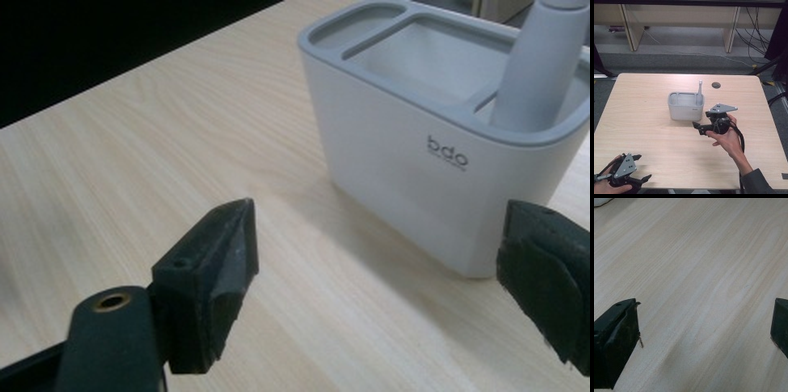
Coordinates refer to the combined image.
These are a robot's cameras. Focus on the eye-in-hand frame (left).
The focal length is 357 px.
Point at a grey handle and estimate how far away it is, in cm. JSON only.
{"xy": [540, 65], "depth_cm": 12.2}
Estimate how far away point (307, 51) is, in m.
0.187
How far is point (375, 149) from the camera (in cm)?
19.5
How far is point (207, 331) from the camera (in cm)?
6.8
